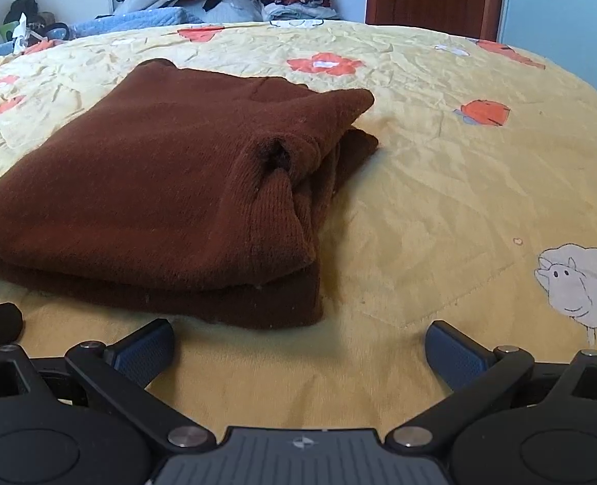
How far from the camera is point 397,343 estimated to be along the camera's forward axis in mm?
141

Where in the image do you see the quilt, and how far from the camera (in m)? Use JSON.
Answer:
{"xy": [486, 200], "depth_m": 0.213}

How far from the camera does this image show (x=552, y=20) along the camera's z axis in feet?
2.750

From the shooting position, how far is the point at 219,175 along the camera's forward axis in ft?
0.515

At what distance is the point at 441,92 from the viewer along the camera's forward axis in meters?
0.360

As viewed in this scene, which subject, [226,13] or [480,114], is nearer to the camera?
[480,114]

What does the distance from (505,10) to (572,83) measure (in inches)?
38.30

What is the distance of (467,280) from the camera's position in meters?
0.165

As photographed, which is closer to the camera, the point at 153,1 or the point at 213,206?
the point at 213,206

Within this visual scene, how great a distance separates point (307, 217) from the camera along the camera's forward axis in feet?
0.464

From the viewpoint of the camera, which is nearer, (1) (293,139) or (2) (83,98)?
(1) (293,139)

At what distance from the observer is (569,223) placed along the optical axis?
7.81 inches

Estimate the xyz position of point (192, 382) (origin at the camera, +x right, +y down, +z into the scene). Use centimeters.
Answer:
(-3.8, 5.0, 12.7)

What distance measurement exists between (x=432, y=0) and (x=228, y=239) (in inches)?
104.12

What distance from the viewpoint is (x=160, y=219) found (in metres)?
0.149

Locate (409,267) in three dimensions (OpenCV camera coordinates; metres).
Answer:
(0.051, 0.012, 0.171)

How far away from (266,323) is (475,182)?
169mm

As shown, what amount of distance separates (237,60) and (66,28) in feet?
2.921
